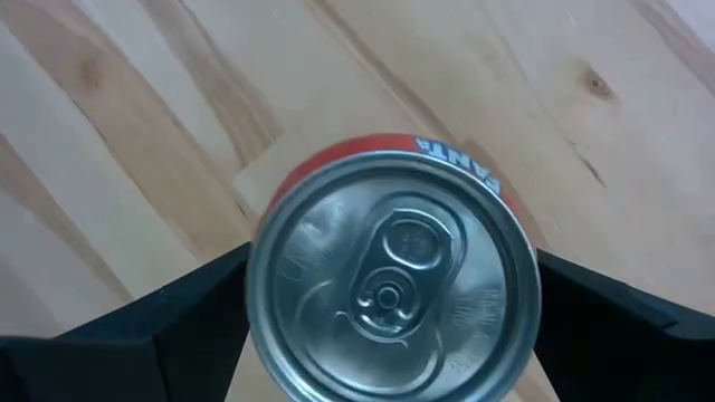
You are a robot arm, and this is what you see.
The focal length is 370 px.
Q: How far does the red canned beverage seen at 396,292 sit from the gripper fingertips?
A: Roughly 1.6 inches
